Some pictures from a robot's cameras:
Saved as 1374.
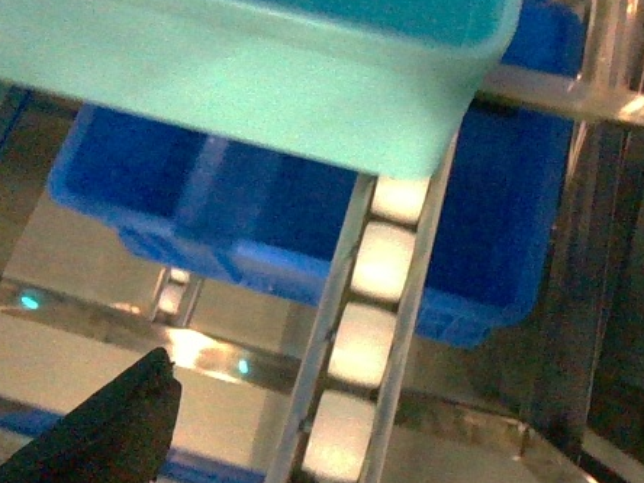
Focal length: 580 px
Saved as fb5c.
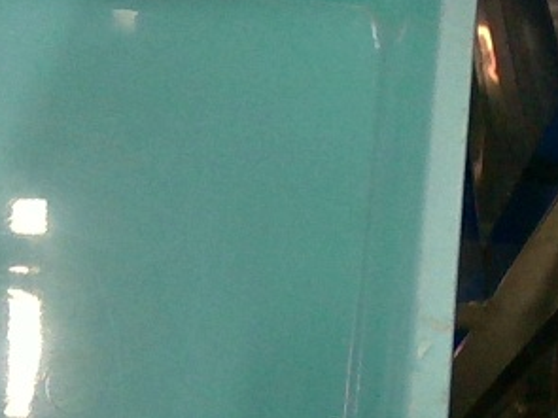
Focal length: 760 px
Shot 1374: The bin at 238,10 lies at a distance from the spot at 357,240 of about 0.12 m.
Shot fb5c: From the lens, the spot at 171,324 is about 0.17 m away.
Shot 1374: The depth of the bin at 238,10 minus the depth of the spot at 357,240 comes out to -0.10 m.
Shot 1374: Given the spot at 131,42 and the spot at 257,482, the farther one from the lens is the spot at 257,482.
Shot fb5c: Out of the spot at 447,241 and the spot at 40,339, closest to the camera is the spot at 447,241.
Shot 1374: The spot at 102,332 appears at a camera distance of 0.69 m.
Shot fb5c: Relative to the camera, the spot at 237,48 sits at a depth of 0.20 m.
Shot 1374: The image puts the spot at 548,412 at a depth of 0.59 m.
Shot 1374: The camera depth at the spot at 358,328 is 0.23 m.
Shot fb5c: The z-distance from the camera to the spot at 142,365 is 0.17 m.
